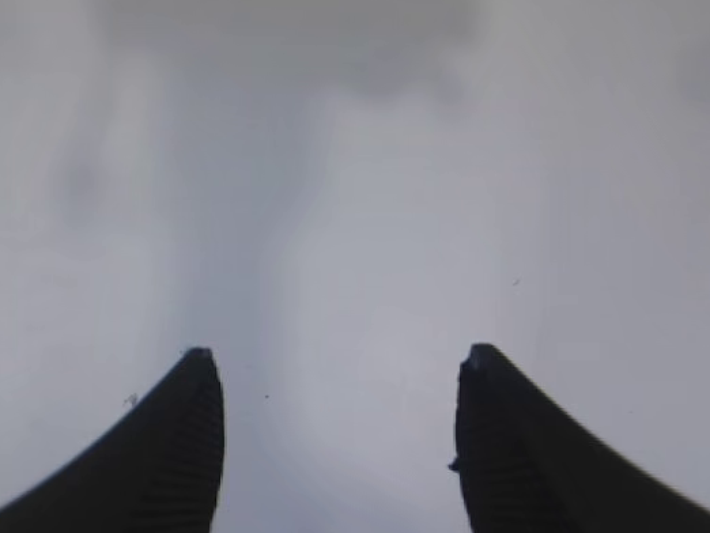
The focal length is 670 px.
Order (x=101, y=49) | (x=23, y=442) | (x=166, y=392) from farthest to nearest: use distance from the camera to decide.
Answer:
1. (x=23, y=442)
2. (x=101, y=49)
3. (x=166, y=392)

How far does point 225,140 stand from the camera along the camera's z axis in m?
0.307

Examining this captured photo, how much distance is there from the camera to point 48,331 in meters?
0.325

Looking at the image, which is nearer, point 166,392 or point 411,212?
point 166,392

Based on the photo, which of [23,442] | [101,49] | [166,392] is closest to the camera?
[166,392]

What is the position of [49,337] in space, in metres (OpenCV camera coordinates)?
(-0.148, 0.034, 0.325)

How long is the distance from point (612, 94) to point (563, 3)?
46 mm

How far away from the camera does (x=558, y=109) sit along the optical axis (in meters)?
0.302

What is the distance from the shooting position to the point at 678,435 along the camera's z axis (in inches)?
12.99

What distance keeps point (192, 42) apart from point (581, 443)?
0.267 meters

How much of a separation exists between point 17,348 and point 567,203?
27.2 cm

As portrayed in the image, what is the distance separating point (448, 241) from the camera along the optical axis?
314 mm

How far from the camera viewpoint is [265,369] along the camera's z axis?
32.7cm

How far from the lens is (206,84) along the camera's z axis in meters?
0.303

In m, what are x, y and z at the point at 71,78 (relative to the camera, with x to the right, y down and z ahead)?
(-0.131, -0.087, 0.303)

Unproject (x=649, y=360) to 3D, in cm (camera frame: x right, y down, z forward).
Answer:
(13.9, 4.4, 32.3)

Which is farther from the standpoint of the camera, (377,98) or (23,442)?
(23,442)

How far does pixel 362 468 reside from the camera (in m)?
0.336

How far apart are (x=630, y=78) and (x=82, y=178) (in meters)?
0.256

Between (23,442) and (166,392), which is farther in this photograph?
(23,442)

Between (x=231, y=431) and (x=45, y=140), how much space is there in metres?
0.165

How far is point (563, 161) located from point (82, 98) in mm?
224

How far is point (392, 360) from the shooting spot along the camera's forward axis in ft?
1.068
